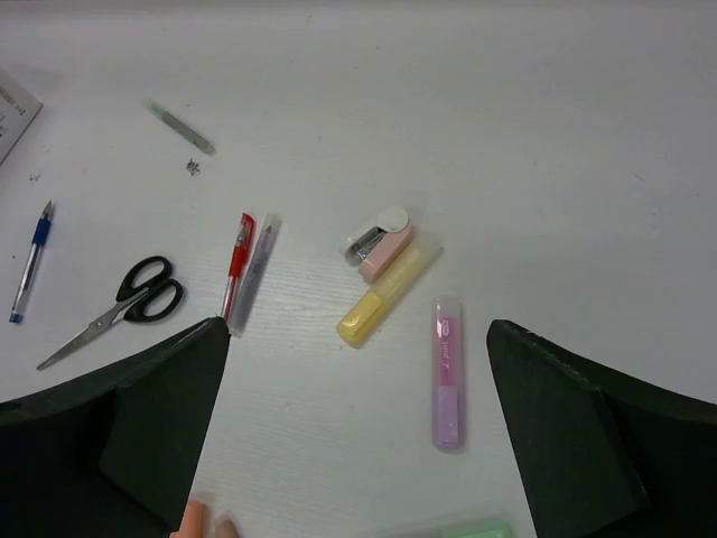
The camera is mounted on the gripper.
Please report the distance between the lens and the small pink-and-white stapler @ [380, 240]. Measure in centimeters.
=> About 38.2 centimeters
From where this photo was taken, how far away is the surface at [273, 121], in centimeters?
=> About 47.5 centimeters
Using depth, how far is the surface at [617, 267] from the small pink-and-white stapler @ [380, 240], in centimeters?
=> About 19.7 centimeters
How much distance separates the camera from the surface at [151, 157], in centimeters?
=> About 48.5 centimeters
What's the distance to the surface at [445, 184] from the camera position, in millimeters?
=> About 414 millimeters
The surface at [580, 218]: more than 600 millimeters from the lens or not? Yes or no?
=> No
